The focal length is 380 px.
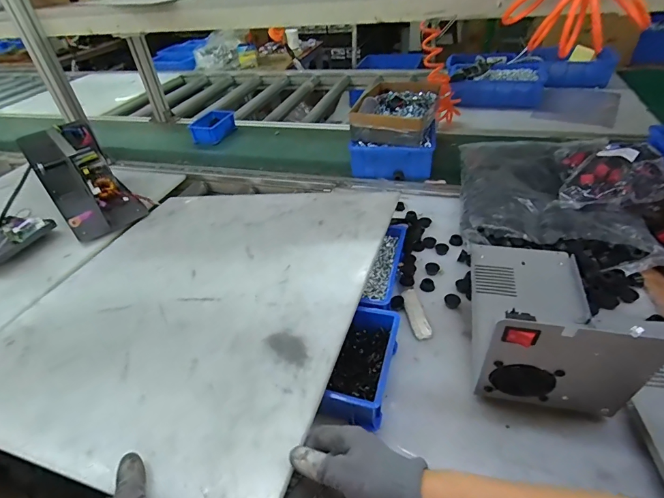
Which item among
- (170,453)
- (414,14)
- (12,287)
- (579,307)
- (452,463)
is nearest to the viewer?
(170,453)

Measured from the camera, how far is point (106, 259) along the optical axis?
2.522ft

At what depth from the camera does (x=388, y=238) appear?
27.08 inches

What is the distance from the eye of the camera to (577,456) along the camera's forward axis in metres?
0.429

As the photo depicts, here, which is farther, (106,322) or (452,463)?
(106,322)

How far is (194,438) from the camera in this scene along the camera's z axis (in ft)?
1.331

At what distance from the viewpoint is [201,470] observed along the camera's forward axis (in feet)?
1.233

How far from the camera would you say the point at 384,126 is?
869 mm

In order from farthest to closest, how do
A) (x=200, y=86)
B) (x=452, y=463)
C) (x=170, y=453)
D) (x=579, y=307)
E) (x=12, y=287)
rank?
(x=200, y=86), (x=12, y=287), (x=579, y=307), (x=452, y=463), (x=170, y=453)

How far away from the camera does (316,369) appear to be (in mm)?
443

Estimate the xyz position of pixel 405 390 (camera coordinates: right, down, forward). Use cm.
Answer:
(9.8, 18.8, 50.6)

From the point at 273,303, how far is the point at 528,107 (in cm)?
104.5

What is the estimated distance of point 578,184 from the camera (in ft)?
2.290

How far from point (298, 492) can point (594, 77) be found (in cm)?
140.1

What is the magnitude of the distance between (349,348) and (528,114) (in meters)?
1.014

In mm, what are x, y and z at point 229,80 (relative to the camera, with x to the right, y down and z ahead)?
(-499, -821, 1850)

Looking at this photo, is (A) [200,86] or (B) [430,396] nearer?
(B) [430,396]

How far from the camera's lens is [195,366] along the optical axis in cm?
48.3

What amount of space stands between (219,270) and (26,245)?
508mm

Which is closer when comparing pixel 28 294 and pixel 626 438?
pixel 626 438

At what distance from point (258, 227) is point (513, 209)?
0.478 metres

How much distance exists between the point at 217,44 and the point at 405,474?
225.1cm

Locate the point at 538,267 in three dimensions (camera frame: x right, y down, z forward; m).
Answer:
(0.336, 0.029, 0.617)
